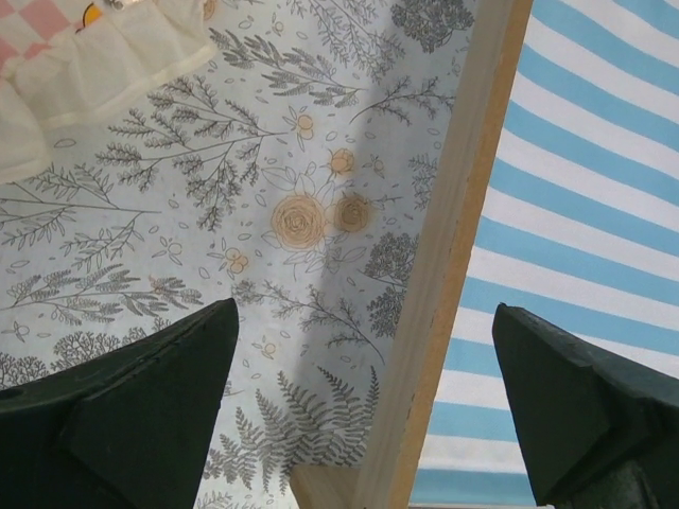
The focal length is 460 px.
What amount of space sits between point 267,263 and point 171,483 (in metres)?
0.228

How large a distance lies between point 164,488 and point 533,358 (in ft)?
0.301

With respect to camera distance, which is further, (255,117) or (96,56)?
(255,117)

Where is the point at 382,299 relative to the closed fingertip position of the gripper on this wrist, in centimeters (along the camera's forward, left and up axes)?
(20.8, -2.5, -1.5)

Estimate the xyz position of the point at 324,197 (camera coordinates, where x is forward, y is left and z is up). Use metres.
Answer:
(0.339, 0.011, 0.042)

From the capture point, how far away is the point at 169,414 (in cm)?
10.4

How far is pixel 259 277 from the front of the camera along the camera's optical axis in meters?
0.326

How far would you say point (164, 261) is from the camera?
1.006 feet

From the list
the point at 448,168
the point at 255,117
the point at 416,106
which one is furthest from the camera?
the point at 416,106

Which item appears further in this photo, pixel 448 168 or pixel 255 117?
pixel 255 117

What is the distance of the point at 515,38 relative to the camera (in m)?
0.243

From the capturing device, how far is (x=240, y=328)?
0.323 metres

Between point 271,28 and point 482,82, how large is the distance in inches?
6.19

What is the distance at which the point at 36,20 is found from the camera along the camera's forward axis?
23.0 cm

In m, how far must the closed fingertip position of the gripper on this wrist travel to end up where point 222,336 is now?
0.045

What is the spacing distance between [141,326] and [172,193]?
8.8cm

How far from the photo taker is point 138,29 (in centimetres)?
24.7

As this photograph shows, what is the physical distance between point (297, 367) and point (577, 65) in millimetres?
292

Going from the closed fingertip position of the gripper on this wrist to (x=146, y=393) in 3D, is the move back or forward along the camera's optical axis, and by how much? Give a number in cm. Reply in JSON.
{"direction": "back", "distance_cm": 5.5}

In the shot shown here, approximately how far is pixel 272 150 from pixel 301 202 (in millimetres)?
42

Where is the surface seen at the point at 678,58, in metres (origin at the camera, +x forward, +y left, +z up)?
(0.328, -0.259, 0.150)

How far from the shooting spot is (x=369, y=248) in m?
0.352

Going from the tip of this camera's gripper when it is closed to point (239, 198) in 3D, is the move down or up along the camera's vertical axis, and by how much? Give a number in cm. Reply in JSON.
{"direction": "up", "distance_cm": 5.9}

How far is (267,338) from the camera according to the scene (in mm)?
330

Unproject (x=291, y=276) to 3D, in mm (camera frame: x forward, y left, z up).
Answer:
(333, 34, -16)

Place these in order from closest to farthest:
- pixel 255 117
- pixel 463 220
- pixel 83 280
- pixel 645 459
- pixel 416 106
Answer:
pixel 645 459 < pixel 463 220 < pixel 83 280 < pixel 255 117 < pixel 416 106

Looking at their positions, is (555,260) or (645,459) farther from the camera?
(555,260)
